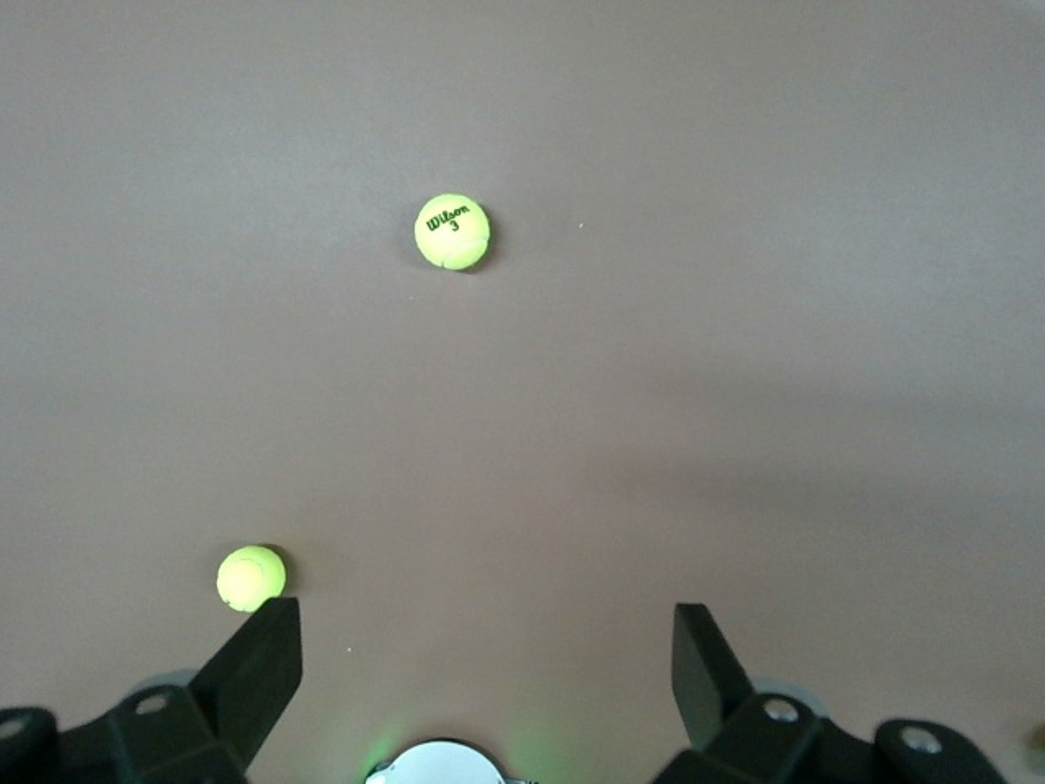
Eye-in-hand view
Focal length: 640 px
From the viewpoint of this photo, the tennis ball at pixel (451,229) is 22.2 inches away.
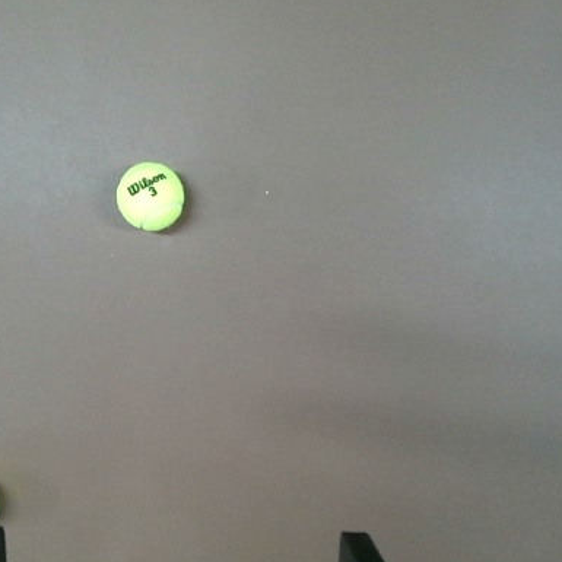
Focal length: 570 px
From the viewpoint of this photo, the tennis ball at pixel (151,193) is 21.9 inches away.
